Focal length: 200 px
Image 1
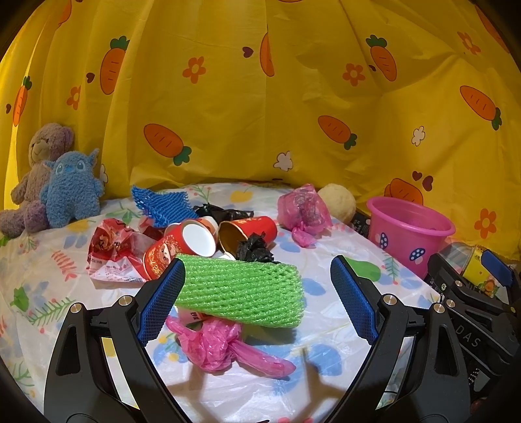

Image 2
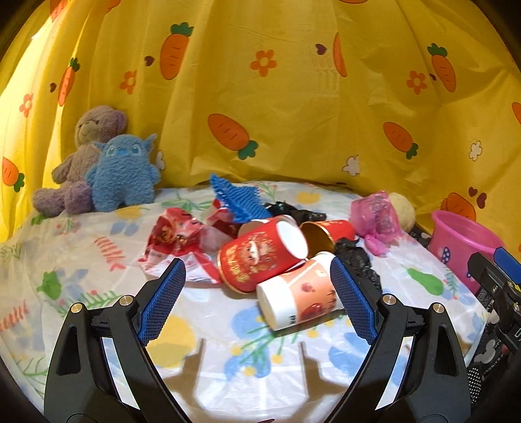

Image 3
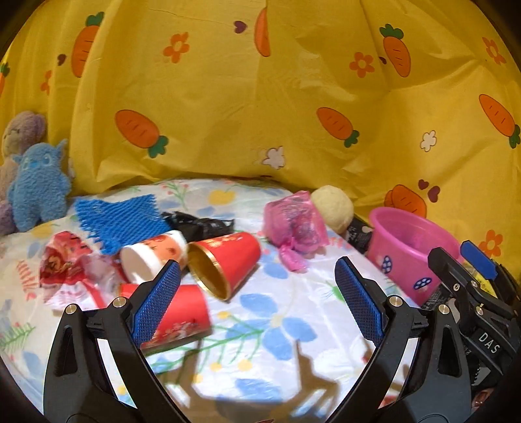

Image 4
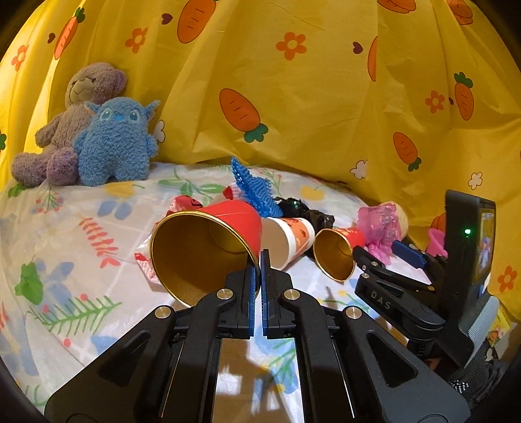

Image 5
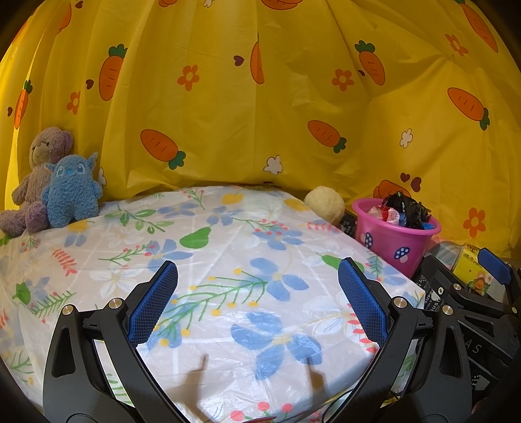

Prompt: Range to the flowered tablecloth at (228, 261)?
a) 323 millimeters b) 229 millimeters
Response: a)

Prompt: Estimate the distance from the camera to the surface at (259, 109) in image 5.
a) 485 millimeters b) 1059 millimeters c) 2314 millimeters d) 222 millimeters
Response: a)

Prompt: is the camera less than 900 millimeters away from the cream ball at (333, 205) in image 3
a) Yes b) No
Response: a)

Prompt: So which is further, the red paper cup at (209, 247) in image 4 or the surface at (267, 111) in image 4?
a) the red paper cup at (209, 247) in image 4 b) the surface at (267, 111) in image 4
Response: b)

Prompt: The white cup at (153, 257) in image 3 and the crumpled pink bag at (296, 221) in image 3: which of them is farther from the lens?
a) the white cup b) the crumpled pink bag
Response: b)

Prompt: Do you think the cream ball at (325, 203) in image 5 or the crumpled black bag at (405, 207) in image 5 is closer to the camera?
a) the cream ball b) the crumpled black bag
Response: b)

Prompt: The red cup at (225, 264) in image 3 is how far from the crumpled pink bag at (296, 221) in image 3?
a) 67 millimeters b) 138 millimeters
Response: b)

